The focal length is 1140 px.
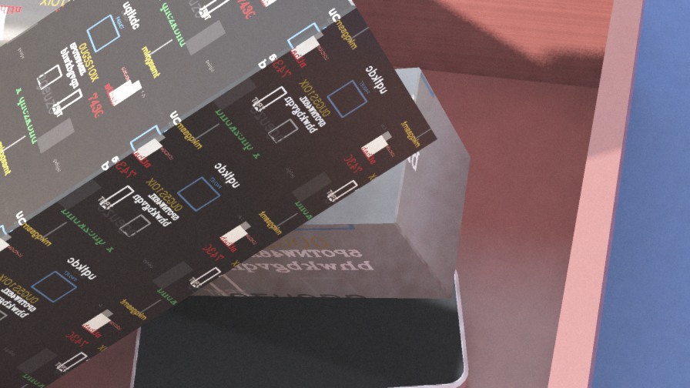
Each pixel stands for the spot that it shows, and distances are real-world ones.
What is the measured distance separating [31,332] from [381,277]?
0.541ft

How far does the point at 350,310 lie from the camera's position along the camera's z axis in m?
0.528

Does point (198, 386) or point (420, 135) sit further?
point (198, 386)

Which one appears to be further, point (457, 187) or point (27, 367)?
point (457, 187)

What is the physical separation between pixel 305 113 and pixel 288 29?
0.027 metres

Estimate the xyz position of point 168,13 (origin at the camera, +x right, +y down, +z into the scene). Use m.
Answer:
(-0.052, -0.053, 0.334)

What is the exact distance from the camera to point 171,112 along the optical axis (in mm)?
312

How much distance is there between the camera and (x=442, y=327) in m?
0.517

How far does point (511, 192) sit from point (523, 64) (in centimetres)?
8.6

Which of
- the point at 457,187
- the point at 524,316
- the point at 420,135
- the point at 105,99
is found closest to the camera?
the point at 105,99

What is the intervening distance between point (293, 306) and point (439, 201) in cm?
10.3

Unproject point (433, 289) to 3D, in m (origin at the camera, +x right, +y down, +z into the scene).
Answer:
(0.037, 0.040, 0.473)

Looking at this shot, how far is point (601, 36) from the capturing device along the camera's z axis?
601 millimetres

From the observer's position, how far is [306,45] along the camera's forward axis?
308 millimetres

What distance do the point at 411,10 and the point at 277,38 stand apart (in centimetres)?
32.1

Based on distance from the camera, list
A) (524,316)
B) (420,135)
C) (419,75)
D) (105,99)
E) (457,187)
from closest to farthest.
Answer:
(105,99), (420,135), (419,75), (457,187), (524,316)

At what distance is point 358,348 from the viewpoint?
0.513 metres

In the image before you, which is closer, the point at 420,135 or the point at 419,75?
the point at 420,135

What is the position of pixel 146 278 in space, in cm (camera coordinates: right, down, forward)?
(-6.1, 2.6, 35.0)

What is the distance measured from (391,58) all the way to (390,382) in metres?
0.220

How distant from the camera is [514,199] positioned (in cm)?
57.7

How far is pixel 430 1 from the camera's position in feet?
2.013

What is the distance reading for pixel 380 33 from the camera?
25.17 inches
